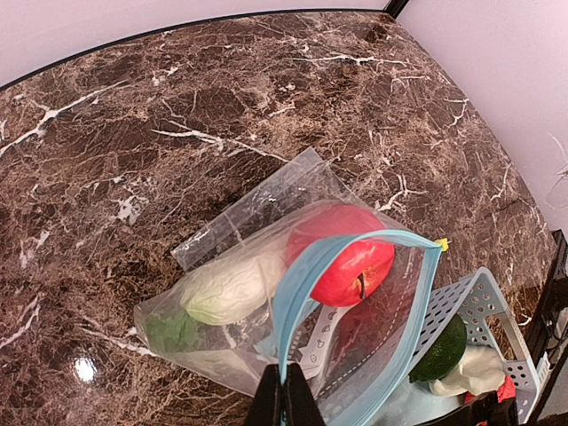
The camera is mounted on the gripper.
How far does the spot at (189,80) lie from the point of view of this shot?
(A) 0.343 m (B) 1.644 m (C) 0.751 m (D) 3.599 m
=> (A) 0.343 m
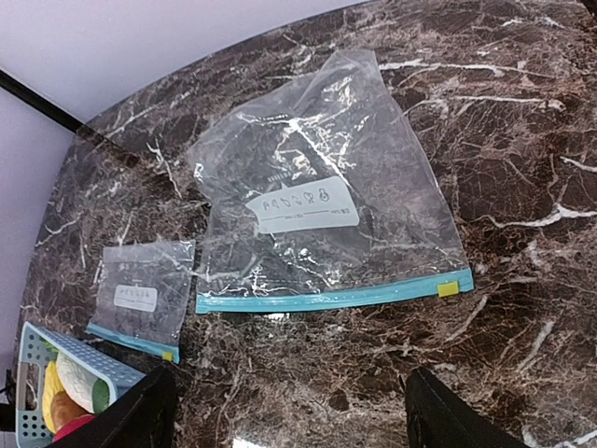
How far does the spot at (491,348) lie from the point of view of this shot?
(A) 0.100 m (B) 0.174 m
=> (B) 0.174 m
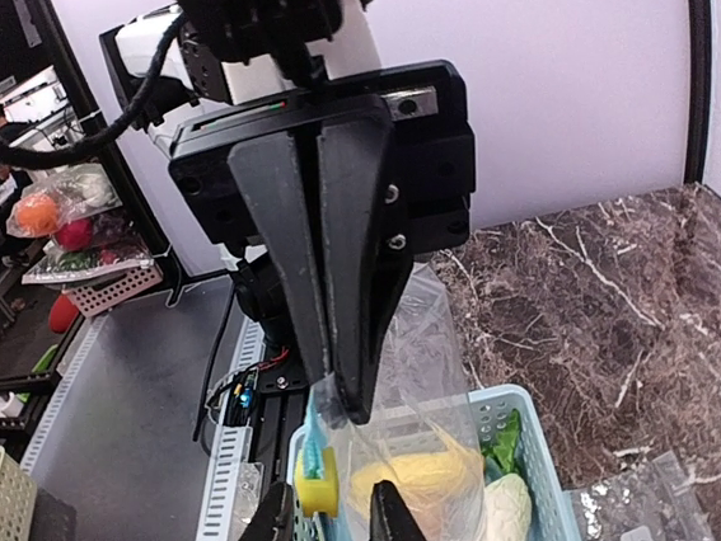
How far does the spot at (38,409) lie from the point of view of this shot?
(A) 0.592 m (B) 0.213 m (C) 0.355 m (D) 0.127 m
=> (A) 0.592 m
